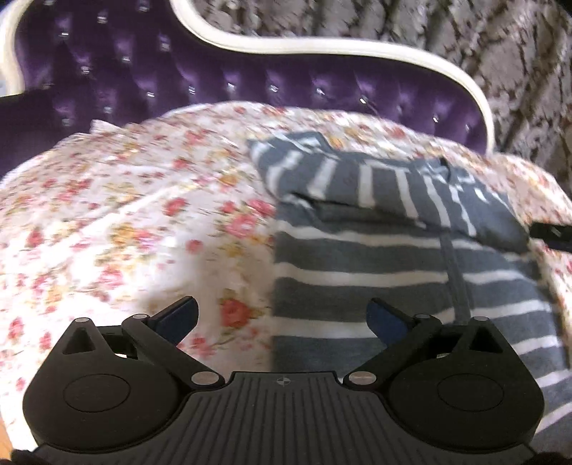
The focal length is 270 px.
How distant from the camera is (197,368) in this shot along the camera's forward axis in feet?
0.213

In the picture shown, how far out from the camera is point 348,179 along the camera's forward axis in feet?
0.864

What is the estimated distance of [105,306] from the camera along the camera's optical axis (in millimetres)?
165

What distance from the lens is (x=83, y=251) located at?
19.3 centimetres

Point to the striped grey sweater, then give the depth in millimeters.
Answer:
(358,286), 183 millimeters

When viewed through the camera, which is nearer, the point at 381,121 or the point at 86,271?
the point at 86,271

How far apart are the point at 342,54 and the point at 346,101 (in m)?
0.111

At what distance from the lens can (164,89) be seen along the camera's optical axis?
47.7cm

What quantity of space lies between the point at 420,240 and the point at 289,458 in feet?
0.723

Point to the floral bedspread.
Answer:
(125, 215)

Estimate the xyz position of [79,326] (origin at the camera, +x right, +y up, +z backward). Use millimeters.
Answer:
(-77, -33, -75)

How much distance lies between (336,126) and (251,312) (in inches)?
15.91

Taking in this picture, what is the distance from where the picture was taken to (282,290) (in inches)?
6.95

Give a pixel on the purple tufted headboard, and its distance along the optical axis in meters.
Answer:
[179, 82], 0.475 meters

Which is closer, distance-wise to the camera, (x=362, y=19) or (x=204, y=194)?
(x=204, y=194)

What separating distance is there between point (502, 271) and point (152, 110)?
26.28 inches

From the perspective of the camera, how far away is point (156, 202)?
0.238 metres

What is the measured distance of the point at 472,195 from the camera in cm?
29.5

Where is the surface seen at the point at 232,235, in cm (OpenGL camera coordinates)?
(-4.1, 0.2, -21.3)
